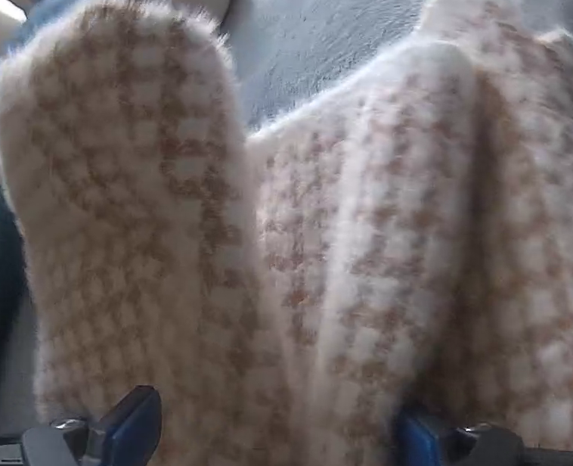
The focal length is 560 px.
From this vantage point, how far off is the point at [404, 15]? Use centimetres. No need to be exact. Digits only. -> 33
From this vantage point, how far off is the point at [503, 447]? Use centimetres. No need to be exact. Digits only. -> 9
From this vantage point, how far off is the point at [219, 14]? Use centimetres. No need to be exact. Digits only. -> 58
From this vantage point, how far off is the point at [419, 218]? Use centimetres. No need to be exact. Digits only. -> 14
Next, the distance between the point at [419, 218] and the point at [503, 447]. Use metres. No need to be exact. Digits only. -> 0.06
